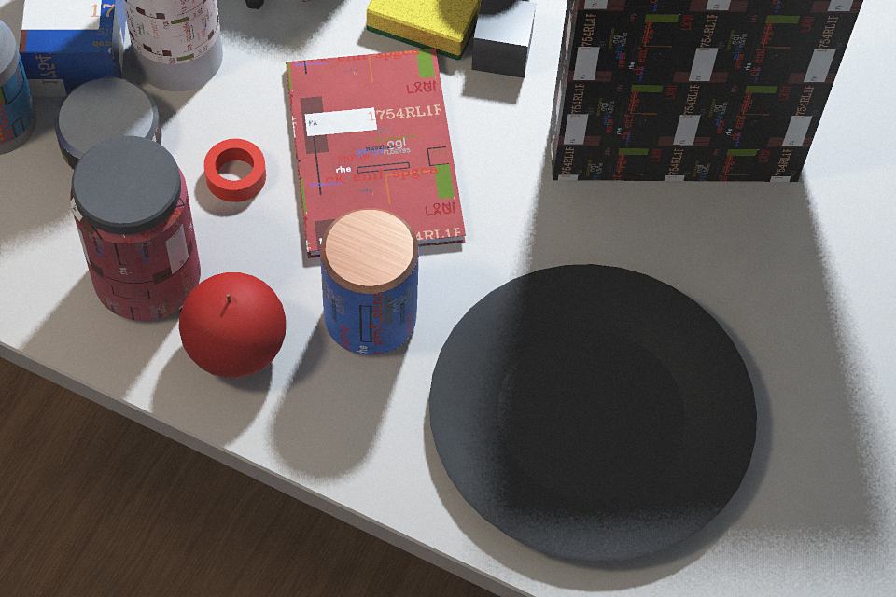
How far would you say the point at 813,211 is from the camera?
156.3cm

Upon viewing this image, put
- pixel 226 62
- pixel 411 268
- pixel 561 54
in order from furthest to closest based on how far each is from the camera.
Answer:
pixel 226 62
pixel 561 54
pixel 411 268

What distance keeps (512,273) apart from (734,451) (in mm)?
232

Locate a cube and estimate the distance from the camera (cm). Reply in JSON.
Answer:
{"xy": [503, 36], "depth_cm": 158.3}

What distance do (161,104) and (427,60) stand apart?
22.8cm

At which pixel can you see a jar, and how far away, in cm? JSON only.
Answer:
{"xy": [135, 227], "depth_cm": 137.1}

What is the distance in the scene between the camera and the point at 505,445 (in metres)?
1.448

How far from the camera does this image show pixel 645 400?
4.824ft

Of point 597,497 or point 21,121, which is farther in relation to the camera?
point 21,121

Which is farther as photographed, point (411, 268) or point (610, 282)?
point (610, 282)

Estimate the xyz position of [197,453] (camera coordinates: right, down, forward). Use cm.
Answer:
(-31.5, 19.5, 236.7)

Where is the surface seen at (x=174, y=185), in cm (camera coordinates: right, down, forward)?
(-20.1, -8.3, 138.4)

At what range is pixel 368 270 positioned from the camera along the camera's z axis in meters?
1.397

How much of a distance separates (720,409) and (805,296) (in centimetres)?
13.5

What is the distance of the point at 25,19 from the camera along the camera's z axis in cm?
155.5

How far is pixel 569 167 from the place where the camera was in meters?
1.552

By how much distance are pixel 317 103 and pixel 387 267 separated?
0.800ft

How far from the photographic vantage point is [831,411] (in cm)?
147.5

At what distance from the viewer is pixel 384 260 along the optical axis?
55.17 inches
